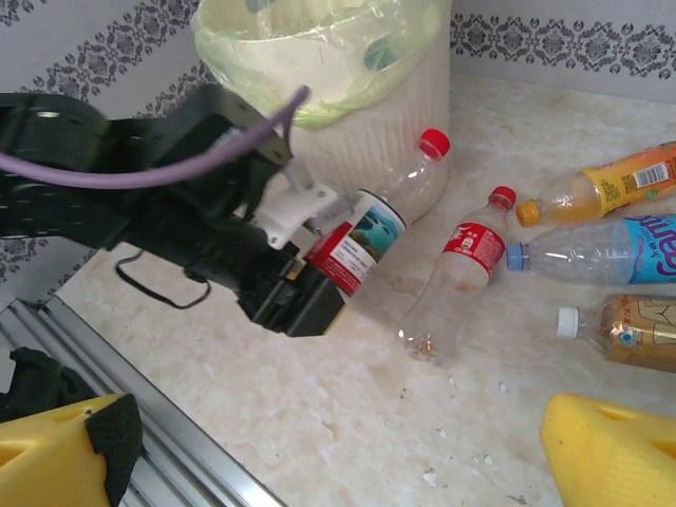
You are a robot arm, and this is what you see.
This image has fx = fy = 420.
[request] Placing cropped thumbnails of the blue-labelled bottle at pixel 625,250 and the cap at pixel 433,143 side by side in their original left-to-right order, which would be at the right end, the cap at pixel 433,143 or the blue-labelled bottle at pixel 625,250?
(1) the cap (2) the blue-labelled bottle
[reply] 2
[request] After a left-right flip of the picture, where would the blue-labelled bottle at pixel 625,250 sit relative to the cap at pixel 433,143: left or right?
(1) right (2) left
[reply] 2
